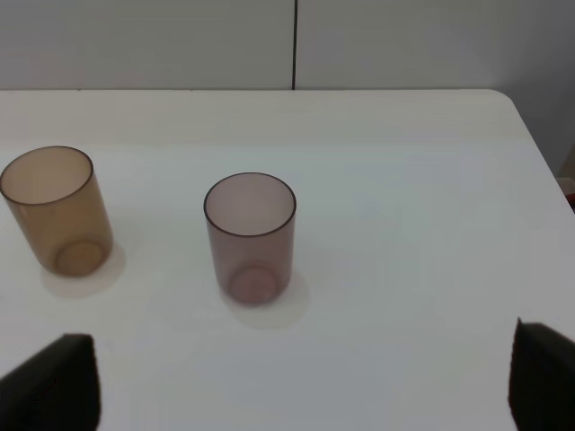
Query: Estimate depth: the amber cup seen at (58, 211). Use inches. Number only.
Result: 15.7
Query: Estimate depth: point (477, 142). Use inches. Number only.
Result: 23.7
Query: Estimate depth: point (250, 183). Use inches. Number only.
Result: 16.8
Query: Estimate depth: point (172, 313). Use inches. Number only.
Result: 17.2
